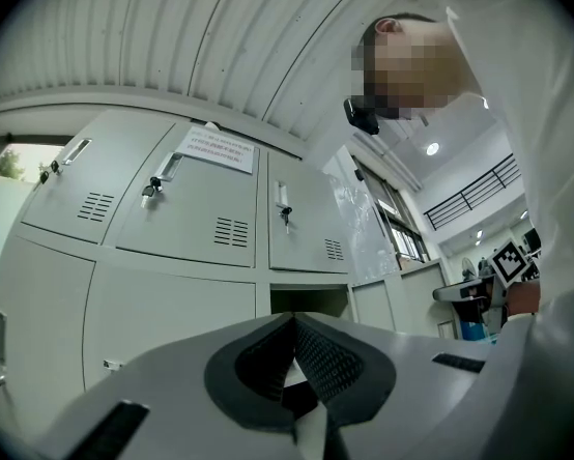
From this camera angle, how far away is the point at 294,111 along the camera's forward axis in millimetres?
1311

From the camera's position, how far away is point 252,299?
26.9cm

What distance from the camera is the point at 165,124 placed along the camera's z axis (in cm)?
35.2

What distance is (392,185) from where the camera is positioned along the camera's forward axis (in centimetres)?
490.0

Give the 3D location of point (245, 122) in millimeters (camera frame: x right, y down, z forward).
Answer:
(-368, -944, 1208)

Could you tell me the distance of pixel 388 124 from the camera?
3.404 meters

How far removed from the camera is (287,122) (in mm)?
1413

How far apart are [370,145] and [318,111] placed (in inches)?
136.84

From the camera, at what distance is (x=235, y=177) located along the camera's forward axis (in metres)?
0.392

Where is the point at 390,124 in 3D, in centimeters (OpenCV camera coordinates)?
(281.2, -293.9, 339.9)

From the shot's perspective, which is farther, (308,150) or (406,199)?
(406,199)

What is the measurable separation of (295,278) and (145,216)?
332 mm

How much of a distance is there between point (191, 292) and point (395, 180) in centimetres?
623.2

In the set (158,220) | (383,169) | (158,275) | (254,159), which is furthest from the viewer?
(383,169)

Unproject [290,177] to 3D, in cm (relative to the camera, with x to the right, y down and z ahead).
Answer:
(1.2, -17.5, 51.0)

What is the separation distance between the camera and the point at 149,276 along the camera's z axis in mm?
199

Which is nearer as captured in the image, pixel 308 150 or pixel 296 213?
pixel 296 213

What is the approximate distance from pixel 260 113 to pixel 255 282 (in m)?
1.599

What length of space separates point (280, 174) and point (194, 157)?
256 millimetres

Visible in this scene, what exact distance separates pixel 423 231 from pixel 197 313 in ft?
19.416

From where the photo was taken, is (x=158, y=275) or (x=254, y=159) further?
(x=254, y=159)

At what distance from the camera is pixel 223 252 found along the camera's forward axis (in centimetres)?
28.6

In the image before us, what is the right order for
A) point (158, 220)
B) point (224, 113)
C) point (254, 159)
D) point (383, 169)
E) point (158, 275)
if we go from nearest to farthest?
point (158, 275) < point (158, 220) < point (254, 159) < point (224, 113) < point (383, 169)
